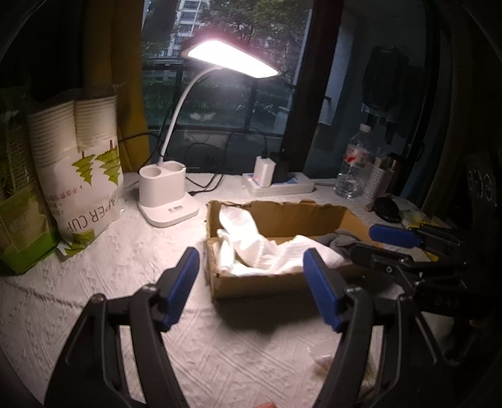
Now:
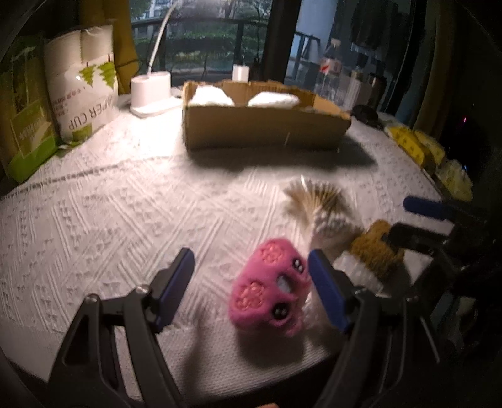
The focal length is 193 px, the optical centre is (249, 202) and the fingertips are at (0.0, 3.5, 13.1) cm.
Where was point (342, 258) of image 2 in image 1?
out of view
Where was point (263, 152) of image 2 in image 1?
[293, 301]
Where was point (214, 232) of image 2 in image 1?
[253, 402]
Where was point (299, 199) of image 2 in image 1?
[326, 366]
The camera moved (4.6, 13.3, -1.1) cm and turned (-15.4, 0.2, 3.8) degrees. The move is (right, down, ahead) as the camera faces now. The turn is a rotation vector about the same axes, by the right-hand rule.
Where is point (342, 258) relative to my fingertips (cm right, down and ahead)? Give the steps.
Same point in image 1: out of view, so can't triangulate
Estimated depth ≈ 14.1 cm
Right of the camera ≈ 7.7 cm
Down from the camera ≈ 4.6 cm
From the fingertips = (right, down, depth) - fingertips = (7.7, 4.6, 14.1) - (0.0, 3.5, 13.1) = (7.7, 1.1, 1.0) cm
Would closing now pinch that exact spot? no
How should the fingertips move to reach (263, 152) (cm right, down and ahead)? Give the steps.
Same point in image 1: (293, 301)
Lens distortion: too large to triangulate
Estimated depth ≈ 26.5 cm
Right of the camera ≈ 1.9 cm
Down from the camera ≈ -7.1 cm
From the fingertips = (right, down, depth) - fingertips = (1.9, -7.1, 26.5) - (0.0, 3.5, 13.1) = (1.9, -10.6, 13.4) cm
Would closing now pinch that exact spot? no
